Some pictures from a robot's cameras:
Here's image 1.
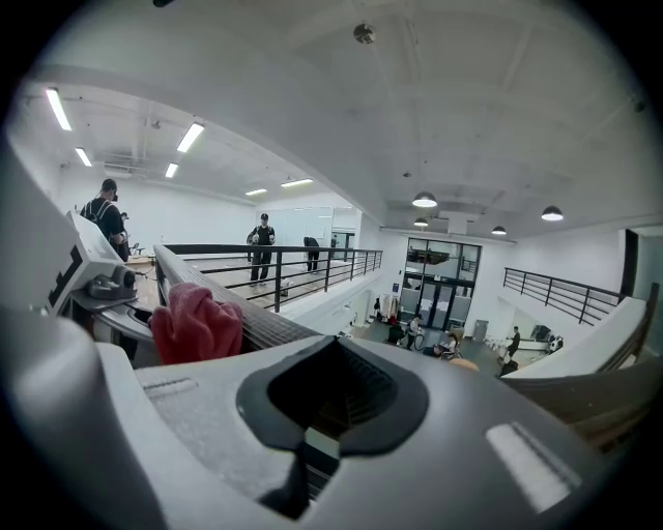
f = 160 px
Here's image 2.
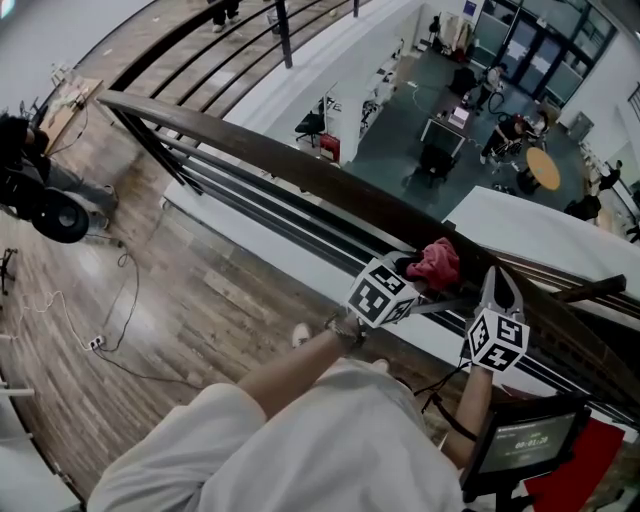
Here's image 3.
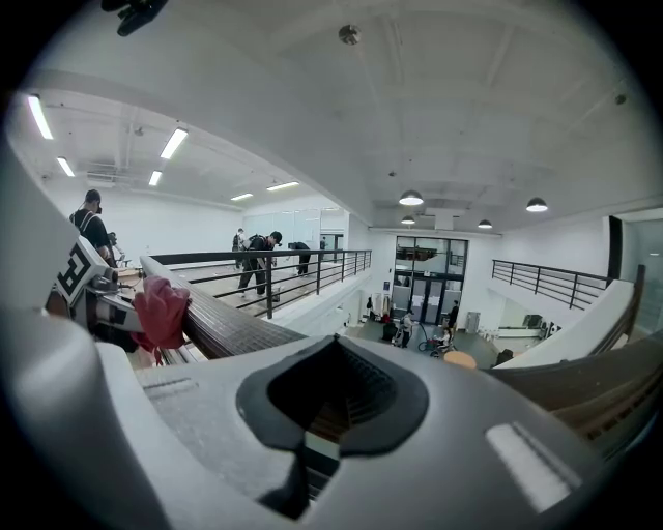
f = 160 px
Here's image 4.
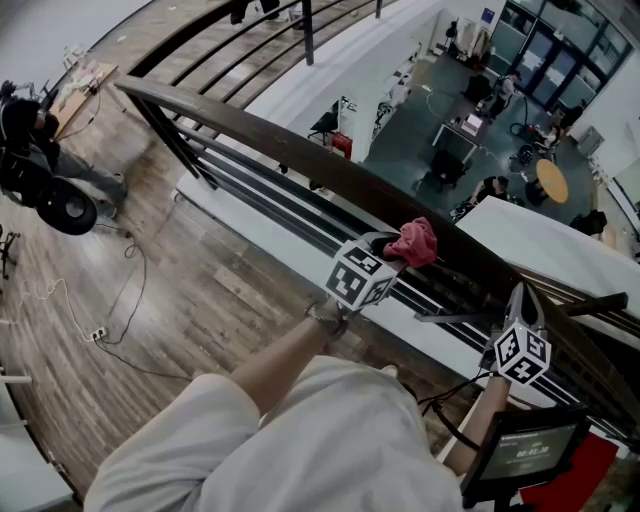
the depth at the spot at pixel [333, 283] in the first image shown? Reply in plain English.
I'd estimate 3.57 m.
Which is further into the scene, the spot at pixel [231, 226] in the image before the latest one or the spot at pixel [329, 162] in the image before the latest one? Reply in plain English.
Probably the spot at pixel [231, 226] in the image before the latest one.
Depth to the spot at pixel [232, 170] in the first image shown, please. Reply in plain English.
It's about 4.69 m away.
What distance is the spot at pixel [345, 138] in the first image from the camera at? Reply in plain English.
The spot at pixel [345, 138] in the first image sits about 2.50 m away.
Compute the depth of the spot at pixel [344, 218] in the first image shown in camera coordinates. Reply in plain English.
About 7.02 m from the camera.
